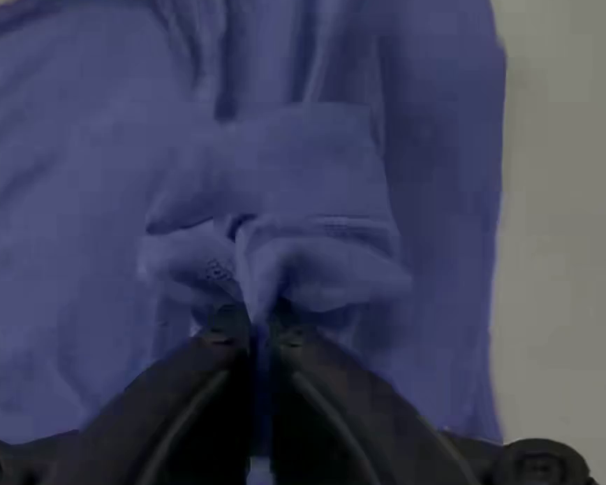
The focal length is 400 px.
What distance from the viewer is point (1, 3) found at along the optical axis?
25.7 cm

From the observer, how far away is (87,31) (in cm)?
23.9

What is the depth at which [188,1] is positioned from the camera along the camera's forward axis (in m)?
0.230

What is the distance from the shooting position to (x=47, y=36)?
241mm
